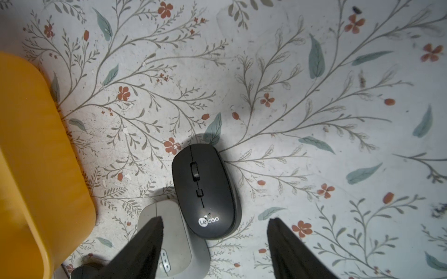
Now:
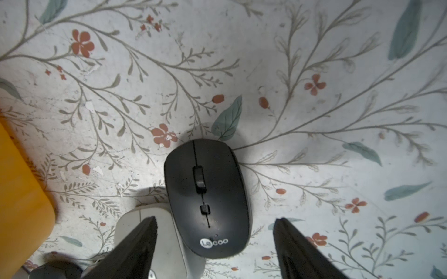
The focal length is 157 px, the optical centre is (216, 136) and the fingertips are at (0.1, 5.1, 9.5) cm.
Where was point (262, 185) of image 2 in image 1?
[245, 178]
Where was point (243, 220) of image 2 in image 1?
[228, 200]
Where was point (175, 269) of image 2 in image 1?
[182, 249]
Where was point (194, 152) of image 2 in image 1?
[191, 153]
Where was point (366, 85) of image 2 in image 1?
[302, 96]
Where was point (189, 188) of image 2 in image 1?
[188, 178]
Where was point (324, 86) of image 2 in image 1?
[273, 100]
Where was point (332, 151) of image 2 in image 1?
[292, 145]
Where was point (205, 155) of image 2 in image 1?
[198, 154]
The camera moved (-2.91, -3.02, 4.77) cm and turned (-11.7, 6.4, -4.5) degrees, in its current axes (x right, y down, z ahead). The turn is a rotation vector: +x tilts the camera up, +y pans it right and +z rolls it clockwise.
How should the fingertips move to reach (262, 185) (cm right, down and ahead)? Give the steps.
In image 1: (245, 178)
Lens distortion: small
With the camera's turn undone = (245, 178) rotated by (11.7, -6.4, 4.5) degrees = (224, 146)
Disparity in y = 146 - 185 = -39 px
Pixels from centre = 146 - 136 = 10 px
Depth = (focal length * move down - pixels from centre * move ahead) / disparity = (157 * (-3.02) - 10 * 4.77) / (-39) = (-474.14 - 47.7) / (-39) = -521.84 / (-39) = 13.4 cm
Right of the camera: about 3.9 cm
Down from the camera: about 3.9 cm
From the fingertips = (right, down, depth) - fingertips = (3.9, 3.9, 13.4) - (0.1, 5.1, 9.5) = (3.8, -1.2, 3.9) cm
Between the fingers? no
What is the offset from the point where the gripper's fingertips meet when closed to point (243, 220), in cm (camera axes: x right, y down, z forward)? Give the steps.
In image 1: (228, 200)
Lens distortion: small
With the camera's turn undone = (228, 200) rotated by (11.7, -6.4, 4.5) degrees = (207, 165)
Disparity in y = 165 - 220 = -55 px
Pixels from centre = 165 - 136 = 29 px
Depth = (focal length * move down - pixels from centre * move ahead) / disparity = (157 * (-3.02) - 29 * 4.77) / (-55) = (-474.14 - 138.33) / (-55) = -612.47 / (-55) = 11.1 cm
Right of the camera: about 1.9 cm
Down from the camera: about 5.5 cm
From the fingertips = (right, down, depth) - fingertips = (1.9, 5.5, 11.1) - (0.1, 5.1, 9.5) = (1.8, 0.4, 1.6) cm
Between the fingers? maybe
